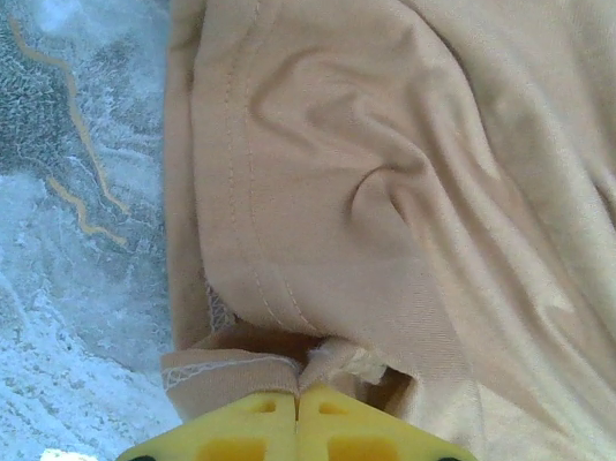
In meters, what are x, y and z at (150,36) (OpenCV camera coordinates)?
(-0.046, -0.057, 0.132)

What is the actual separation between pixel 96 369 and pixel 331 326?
7.3 centimetres

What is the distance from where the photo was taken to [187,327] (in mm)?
133

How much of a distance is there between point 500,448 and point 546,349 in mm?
38

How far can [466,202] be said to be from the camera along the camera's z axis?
0.477 feet

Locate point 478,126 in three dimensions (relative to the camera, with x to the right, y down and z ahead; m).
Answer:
(0.053, -0.032, 0.143)

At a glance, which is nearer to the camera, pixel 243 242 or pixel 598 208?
pixel 243 242

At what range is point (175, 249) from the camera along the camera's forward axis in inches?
5.22

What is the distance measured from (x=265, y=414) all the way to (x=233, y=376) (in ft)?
0.087

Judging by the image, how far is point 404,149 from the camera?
13.9 centimetres

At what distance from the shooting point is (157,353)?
0.135m

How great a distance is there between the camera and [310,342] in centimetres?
12.1

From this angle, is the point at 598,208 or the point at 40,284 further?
the point at 598,208

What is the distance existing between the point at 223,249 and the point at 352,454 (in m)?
0.070

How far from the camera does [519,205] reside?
15.1cm

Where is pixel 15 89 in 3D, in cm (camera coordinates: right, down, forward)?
(-8.3, -4.0, 12.4)

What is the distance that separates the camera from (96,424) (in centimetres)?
13.2

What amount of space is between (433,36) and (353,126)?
0.036 meters

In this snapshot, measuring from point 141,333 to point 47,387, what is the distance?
31mm

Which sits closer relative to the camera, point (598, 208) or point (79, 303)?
point (79, 303)

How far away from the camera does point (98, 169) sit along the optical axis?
13.0 cm
